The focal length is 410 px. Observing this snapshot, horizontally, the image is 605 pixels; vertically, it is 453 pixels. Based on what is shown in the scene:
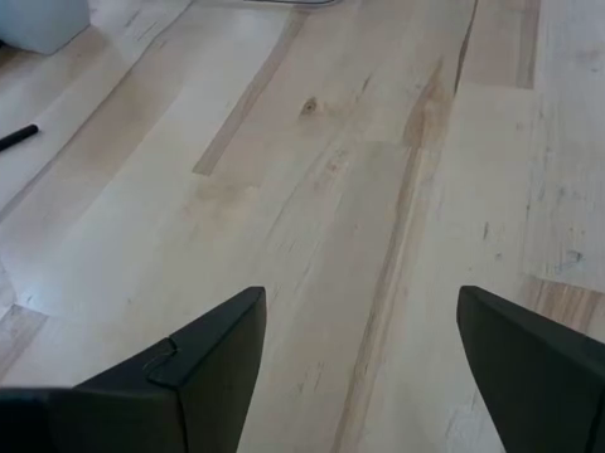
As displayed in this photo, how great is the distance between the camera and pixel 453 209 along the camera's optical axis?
192 mm

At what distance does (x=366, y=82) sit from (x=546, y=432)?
0.745ft

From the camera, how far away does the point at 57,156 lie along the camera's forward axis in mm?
256

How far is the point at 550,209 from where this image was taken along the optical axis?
0.184 m

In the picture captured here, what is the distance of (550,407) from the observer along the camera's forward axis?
0.221ft

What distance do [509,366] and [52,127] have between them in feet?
0.971

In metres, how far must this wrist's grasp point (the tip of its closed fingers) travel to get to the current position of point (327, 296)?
0.069

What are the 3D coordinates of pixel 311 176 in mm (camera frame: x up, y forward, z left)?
(26, 217, -5)

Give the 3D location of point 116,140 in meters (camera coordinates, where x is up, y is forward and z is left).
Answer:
(0.053, 0.257, 0.113)

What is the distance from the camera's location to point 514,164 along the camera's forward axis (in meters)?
0.203

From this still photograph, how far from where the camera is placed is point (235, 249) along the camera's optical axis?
19.8 cm

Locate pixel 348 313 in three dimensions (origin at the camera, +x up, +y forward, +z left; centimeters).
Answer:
(-3.7, 17.0, -2.0)

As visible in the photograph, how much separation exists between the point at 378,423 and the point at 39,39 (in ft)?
1.183

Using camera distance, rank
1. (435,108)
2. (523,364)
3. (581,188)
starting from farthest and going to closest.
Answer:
(435,108)
(581,188)
(523,364)

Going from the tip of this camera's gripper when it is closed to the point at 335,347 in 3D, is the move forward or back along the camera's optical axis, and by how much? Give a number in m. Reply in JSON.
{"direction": "forward", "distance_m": 0.055}

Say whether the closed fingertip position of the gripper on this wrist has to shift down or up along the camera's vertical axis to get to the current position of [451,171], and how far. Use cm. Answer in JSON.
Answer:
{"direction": "up", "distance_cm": 4.8}

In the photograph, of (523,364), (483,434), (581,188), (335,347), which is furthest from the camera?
(581,188)

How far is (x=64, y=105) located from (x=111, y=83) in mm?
34

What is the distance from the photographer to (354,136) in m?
0.230

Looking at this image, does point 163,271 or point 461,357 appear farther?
point 163,271

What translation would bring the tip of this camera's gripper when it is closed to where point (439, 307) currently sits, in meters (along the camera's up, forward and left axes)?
(-0.013, 0.057, -0.040)

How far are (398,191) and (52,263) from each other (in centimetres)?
17.6

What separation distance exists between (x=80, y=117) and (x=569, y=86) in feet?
1.003

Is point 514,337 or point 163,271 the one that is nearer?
point 514,337

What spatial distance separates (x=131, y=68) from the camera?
0.301m

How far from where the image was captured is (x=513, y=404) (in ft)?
0.256

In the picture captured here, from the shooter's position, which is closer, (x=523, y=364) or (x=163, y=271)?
(x=523, y=364)
